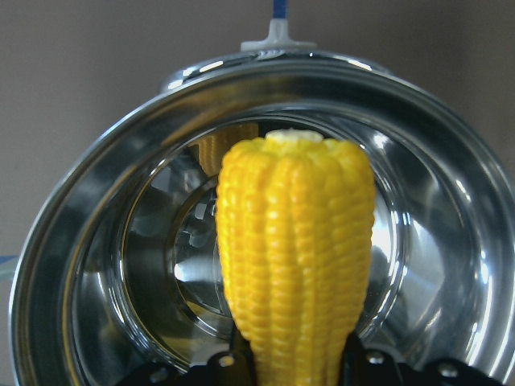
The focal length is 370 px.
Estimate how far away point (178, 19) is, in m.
0.26
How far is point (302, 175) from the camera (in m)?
0.10
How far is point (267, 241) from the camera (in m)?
0.11
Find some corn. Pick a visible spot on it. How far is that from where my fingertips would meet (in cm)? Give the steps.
Where the fingertips would meet: pixel (288, 327), depth ≈ 16.0 cm
Corn: pixel (295, 190), depth ≈ 10.4 cm
Forward = object depth - fingertip depth = 10.4 - 16.0 = -5.6 cm
Right of the fingertips ≈ -0.2 cm
Down from the fingertips ≈ -5.9 cm
Total distance = √(forward² + right² + down²) = √((-5.6)² + (-0.2)² + (-5.9)²) = 8.1 cm
